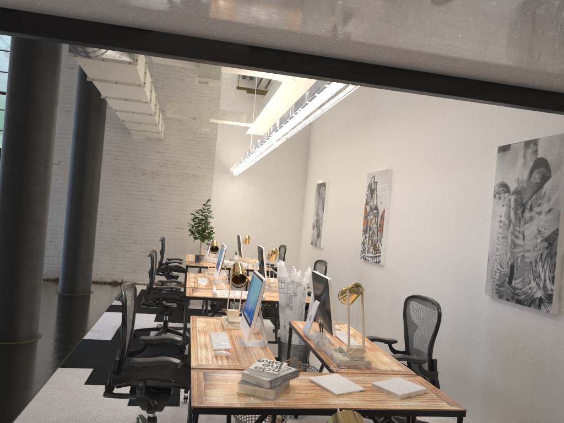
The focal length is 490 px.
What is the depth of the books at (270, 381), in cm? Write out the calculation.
Edges: (241, 379), (299, 376)
Real span ≈ 30.0 cm
Apparent span = √((299 − 241)² + (379 − 376)²) = 58 px
Distance from the camera = focal length × real span ÷ apparent span = 490 × 30.0 ÷ 58 = 253.4 cm
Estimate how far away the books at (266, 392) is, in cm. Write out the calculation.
Edges: (238, 383), (289, 383)
Real span ≈ 26.7 cm
Apparent span = 289 − 238 = 51 px
Distance from the camera = focal length × real span ÷ apparent span = 490 × 26.7 ÷ 51 = 256.5 cm
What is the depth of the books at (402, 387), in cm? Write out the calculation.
Edges: (371, 384), (427, 391)
Real span ≈ 30.8 cm
Apparent span = √((427 − 371)² + (391 − 384)²) = 56 px
Distance from the camera = focal length × real span ÷ apparent span = 490 × 30.8 ÷ 56 = 269.5 cm
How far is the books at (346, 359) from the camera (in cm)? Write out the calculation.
Edges: (324, 350), (370, 366)
Real span ≈ 31.8 cm
Apparent span = √((370 − 324)² + (366 − 350)²) = 49 px
Distance from the camera = focal length × real span ÷ apparent span = 490 × 31.8 ÷ 49 = 318.0 cm
